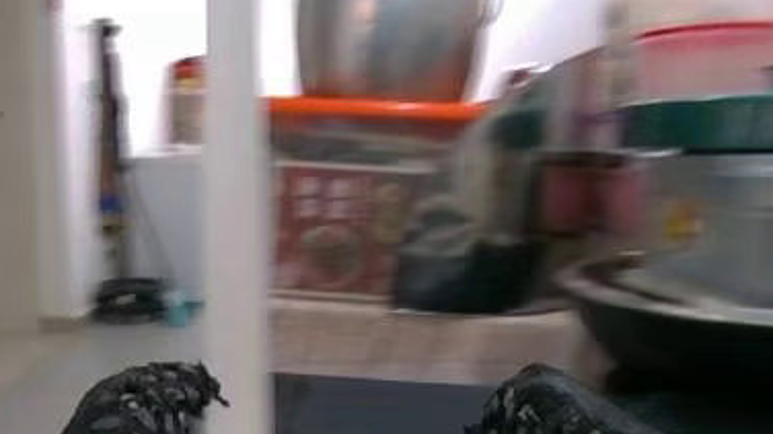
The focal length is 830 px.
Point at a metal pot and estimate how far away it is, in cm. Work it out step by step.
Position in the image: (397, 3)
Endpoints: (297, 11), (498, 11)
Size in pixels = 498 - 297 = 201 px
Physical size ≈ 27.9 cm
Depth = focal length × physical size / size in pixels = 830 × 27.9 / 201 = 115.2 cm
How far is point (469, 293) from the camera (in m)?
1.117
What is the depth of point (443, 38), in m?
1.107
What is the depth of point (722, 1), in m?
1.208
